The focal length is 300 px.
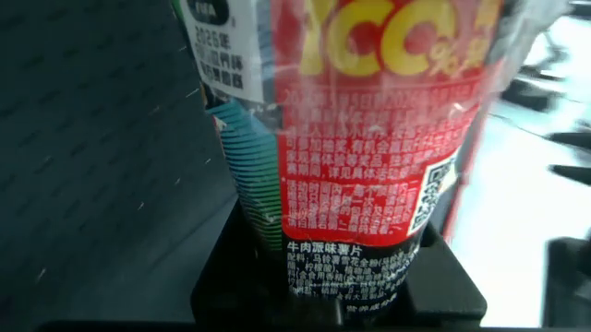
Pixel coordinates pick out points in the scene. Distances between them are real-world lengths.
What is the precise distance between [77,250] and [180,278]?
4.77 inches

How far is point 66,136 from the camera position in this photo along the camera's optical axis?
0.24 m

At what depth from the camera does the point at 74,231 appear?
0.885ft

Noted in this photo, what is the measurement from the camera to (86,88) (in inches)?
9.24

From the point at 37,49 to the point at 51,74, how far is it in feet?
0.06

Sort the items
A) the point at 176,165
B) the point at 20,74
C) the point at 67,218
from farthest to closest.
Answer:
the point at 176,165 > the point at 67,218 > the point at 20,74

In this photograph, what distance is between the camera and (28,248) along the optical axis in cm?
24.2

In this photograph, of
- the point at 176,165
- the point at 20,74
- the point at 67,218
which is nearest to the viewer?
the point at 20,74

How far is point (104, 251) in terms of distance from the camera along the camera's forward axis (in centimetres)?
30.6

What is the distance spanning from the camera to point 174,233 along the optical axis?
0.39m

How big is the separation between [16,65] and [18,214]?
0.361ft

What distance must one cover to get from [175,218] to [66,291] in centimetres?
12.8

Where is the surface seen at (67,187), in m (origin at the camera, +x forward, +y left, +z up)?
(0.251, 0.191, -0.016)

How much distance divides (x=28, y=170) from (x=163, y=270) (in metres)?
0.20

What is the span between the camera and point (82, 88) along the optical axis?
23.2cm

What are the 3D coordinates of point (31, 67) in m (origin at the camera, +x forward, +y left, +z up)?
(0.203, 0.178, 0.068)

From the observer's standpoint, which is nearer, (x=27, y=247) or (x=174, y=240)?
(x=27, y=247)

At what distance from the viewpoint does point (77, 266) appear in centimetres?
28.6

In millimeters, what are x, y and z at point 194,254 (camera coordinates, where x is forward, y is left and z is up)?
(392, 132, -111)

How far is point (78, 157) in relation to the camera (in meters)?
0.25

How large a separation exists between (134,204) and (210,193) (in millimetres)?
107

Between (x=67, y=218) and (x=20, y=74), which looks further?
(x=67, y=218)
